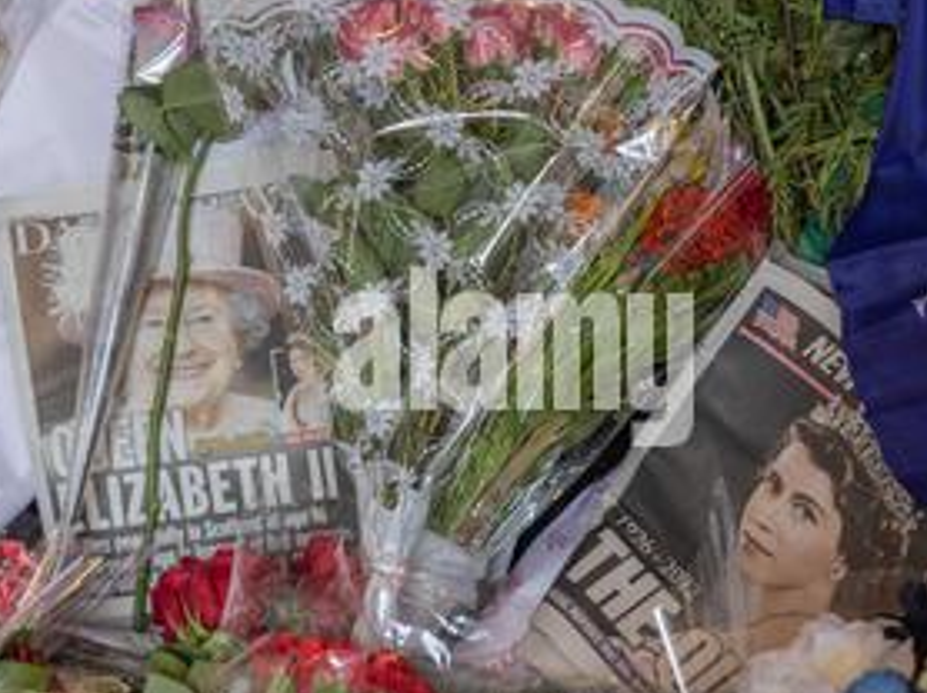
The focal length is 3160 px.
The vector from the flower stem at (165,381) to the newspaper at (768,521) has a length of 0.4 m.
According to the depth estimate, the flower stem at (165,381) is 1.9 m from the camera.
